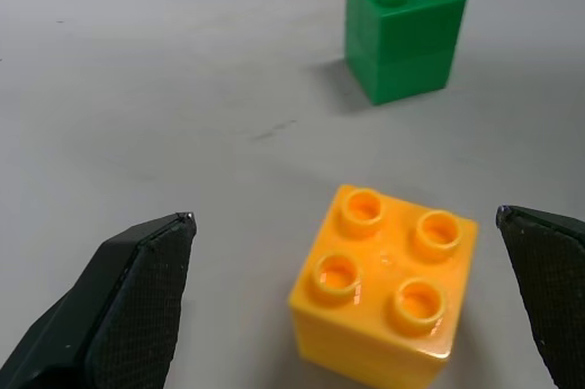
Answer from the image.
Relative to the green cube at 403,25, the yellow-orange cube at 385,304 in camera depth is closer.
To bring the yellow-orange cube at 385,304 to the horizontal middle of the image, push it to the left.
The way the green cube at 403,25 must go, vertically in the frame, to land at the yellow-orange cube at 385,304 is down.
